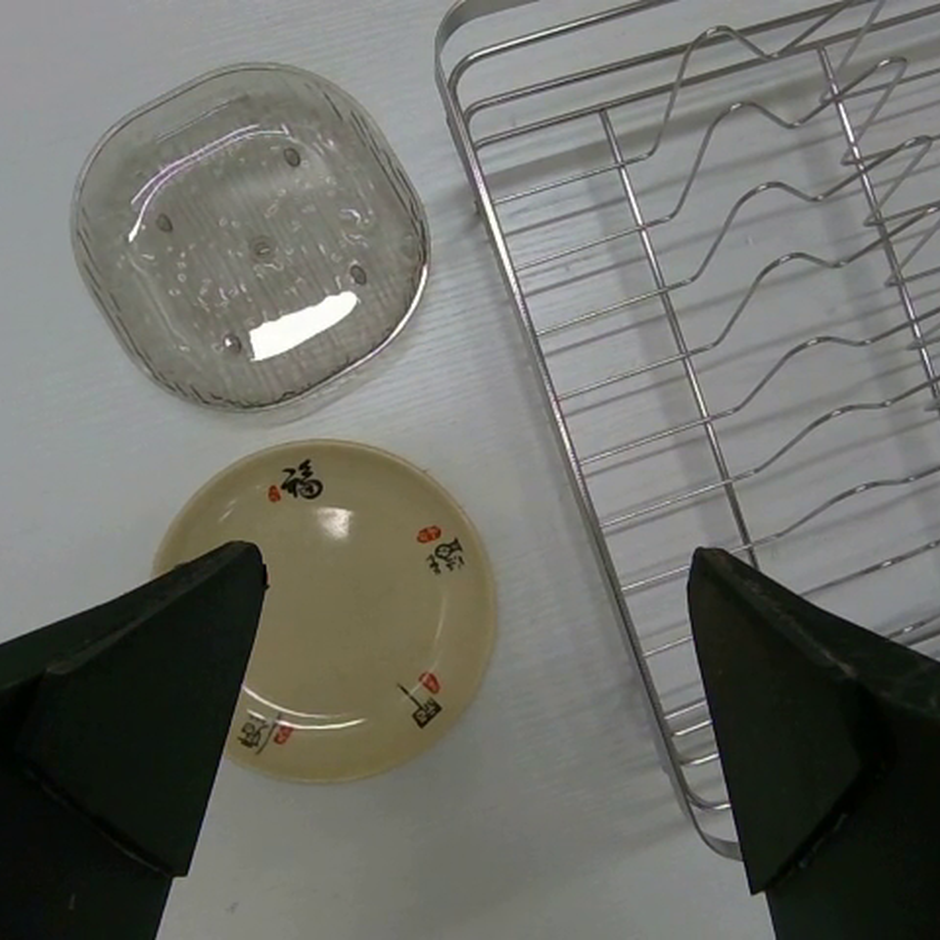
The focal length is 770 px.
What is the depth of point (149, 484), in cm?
34.6
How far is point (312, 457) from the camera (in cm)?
34.4
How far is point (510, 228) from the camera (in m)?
0.361
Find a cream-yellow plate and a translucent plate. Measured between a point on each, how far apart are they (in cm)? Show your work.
Cream-yellow plate: at (376, 637), depth ~ 35.1 cm
Translucent plate: at (253, 243), depth ~ 34.9 cm
Difference in the image plane ~ 18.8 cm
Depth difference = 35.1 - 34.9 = 0.2 cm
Distance = sqrt(difference in the image plane**2 + depth difference**2) = sqrt(18.8**2 + 0.2**2) = 18.8 cm
